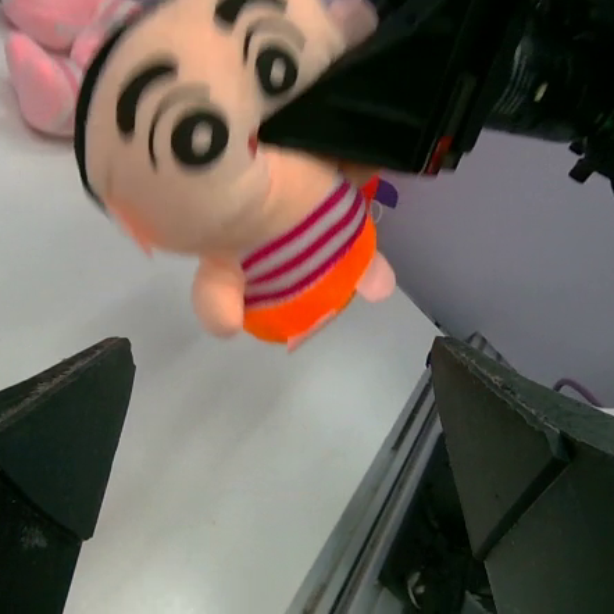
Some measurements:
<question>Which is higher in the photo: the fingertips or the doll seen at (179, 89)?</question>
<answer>the doll seen at (179, 89)</answer>
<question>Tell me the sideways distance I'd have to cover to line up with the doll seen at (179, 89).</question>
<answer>left: 3.7 cm</answer>
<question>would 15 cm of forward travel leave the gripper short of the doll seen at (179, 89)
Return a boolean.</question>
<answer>false</answer>
